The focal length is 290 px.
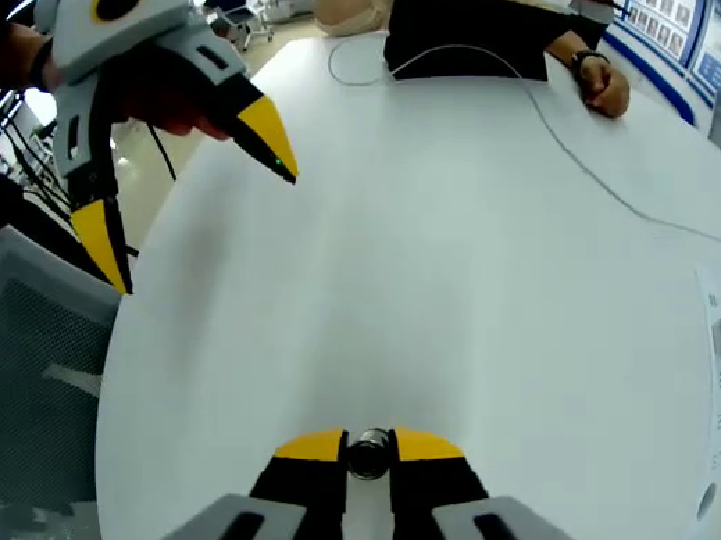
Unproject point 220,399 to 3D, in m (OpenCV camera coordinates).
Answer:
(-0.091, 0.081, 0.159)

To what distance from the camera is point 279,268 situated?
7.68 inches

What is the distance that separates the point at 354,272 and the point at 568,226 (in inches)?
6.58

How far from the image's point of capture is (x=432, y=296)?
0.17 metres

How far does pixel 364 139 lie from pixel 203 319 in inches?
7.87

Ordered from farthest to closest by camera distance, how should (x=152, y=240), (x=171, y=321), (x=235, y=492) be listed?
(x=152, y=240) > (x=171, y=321) > (x=235, y=492)

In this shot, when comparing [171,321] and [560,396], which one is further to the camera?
[171,321]

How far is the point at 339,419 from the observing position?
0.481ft

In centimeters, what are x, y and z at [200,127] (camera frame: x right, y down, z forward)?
(-10.0, -9.2, 14.9)

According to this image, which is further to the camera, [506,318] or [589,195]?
[589,195]

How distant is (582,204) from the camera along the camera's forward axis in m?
0.19

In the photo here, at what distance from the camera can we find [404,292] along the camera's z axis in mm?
176

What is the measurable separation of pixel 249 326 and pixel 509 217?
0.20m

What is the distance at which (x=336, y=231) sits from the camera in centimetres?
20.3

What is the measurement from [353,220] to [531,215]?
0.436 feet

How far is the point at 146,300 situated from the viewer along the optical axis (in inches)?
7.91

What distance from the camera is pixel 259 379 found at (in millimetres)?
162

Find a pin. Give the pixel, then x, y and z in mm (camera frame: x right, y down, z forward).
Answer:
(367, 454), at (2, 68, 93)
